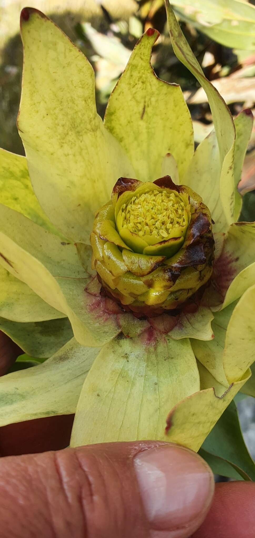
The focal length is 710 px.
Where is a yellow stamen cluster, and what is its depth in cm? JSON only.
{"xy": [153, 214], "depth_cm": 13.6}
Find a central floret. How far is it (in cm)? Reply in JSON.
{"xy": [153, 246], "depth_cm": 13.4}
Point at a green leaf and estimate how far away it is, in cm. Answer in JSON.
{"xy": [64, 130], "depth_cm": 14.6}
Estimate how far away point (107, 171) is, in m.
0.152
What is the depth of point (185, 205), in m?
0.140
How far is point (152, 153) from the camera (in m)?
0.157
